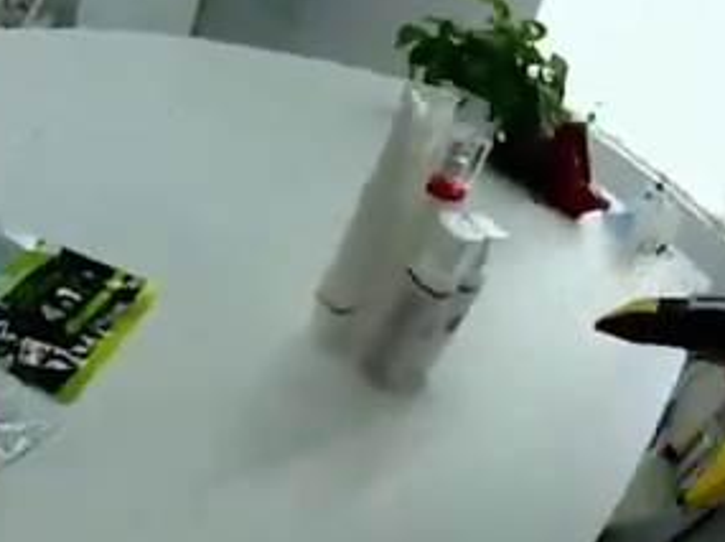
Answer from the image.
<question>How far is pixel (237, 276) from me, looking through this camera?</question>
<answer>It's 15.8 inches away.</answer>
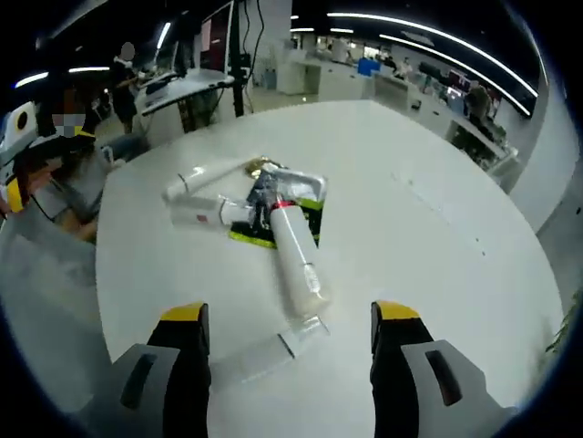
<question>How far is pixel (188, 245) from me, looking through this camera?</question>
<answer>It's 9.3 inches away.</answer>
